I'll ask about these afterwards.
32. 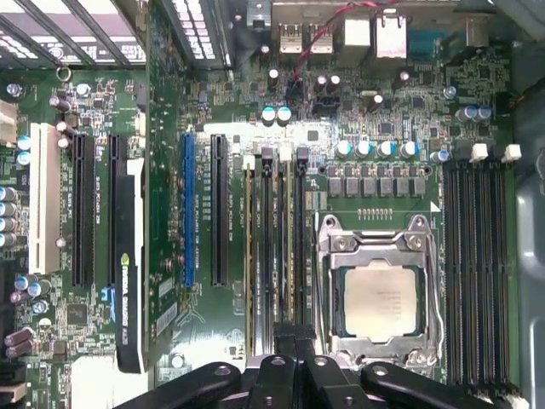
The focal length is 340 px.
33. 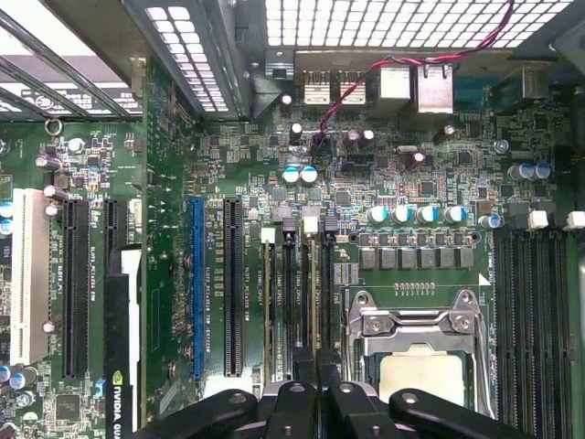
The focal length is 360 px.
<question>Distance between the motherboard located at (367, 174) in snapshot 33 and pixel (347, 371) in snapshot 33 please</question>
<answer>The distance is about 10.4 centimetres.</answer>
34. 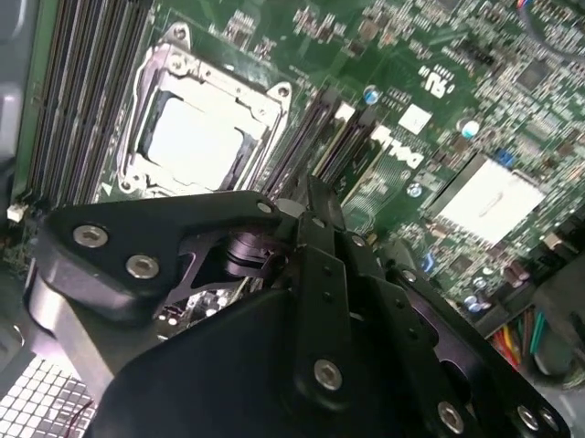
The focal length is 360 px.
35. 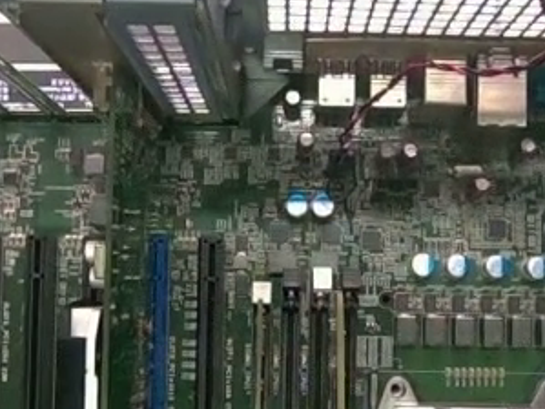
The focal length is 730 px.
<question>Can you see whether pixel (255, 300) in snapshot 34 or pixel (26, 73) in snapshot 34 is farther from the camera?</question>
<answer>That would be pixel (26, 73) in snapshot 34.</answer>
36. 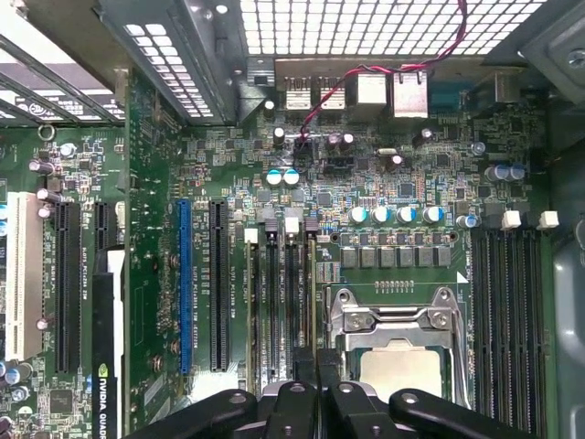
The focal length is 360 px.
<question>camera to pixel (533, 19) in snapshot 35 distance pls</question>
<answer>Estimated at 21.9 centimetres.</answer>
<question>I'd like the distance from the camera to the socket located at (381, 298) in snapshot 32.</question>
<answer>It's roughly 20.0 centimetres from the lens.</answer>
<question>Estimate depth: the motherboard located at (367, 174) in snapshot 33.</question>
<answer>19.5 centimetres, roughly.</answer>
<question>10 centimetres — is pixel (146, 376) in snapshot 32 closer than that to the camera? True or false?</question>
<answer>false</answer>
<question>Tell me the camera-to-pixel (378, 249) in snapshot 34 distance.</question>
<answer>I'd say 20.7 centimetres.</answer>
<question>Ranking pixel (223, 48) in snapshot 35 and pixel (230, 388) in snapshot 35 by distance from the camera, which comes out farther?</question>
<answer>Pixel (230, 388) in snapshot 35.</answer>
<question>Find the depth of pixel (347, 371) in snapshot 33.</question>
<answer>Depth: 18.7 centimetres.</answer>
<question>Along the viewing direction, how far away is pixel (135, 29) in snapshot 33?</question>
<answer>I'd estimate 10.8 centimetres.</answer>
